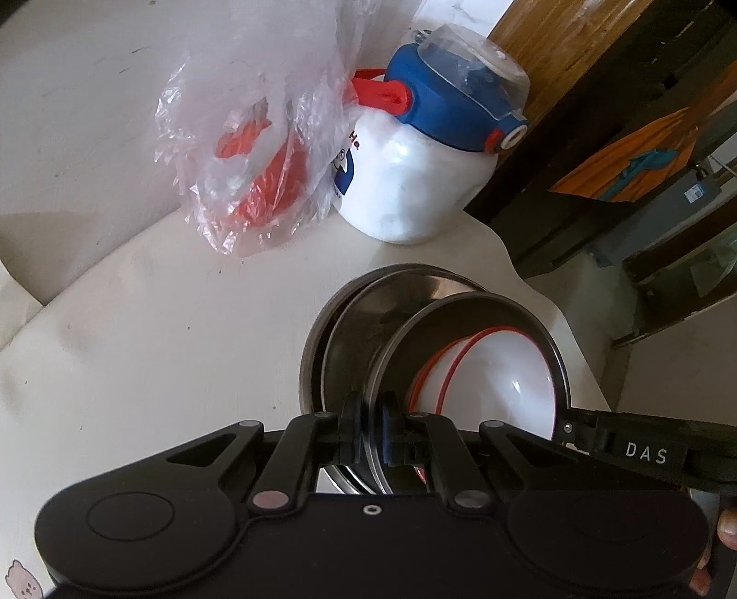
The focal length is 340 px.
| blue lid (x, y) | 445,106 |
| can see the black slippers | no |
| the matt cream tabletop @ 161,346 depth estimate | 7 inches |
